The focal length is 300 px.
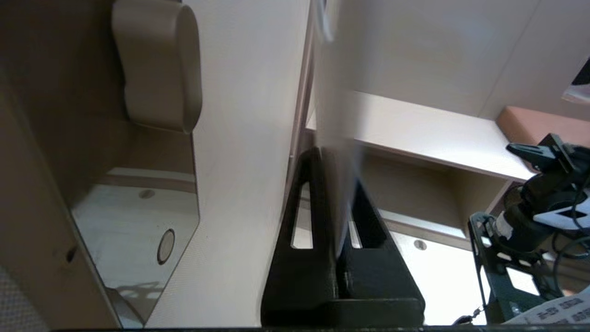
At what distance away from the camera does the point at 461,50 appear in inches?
50.91

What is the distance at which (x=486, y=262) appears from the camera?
58.5 cm

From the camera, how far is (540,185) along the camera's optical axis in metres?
0.541

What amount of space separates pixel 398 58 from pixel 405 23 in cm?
14.6

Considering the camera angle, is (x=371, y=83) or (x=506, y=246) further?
(x=371, y=83)

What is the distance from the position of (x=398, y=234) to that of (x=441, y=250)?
0.193m

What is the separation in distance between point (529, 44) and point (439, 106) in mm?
403

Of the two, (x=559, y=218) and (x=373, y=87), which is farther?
(x=373, y=87)

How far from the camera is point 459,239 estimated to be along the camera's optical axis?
1.326 meters

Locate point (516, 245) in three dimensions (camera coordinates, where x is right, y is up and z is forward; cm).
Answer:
(42.9, -15.5, 58.9)

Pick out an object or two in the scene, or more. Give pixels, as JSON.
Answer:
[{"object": "sign", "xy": [339, 138]}, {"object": "handle", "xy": [157, 69]}]

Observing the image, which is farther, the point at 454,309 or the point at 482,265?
the point at 454,309

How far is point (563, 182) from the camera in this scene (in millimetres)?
503

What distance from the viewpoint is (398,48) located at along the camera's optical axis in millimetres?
1328

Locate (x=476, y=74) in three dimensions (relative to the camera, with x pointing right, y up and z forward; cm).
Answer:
(79.3, 40.8, 133.9)

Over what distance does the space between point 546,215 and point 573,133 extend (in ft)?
3.527

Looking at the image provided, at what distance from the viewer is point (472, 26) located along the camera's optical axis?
123.1cm

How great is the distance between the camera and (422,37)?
128.6 cm
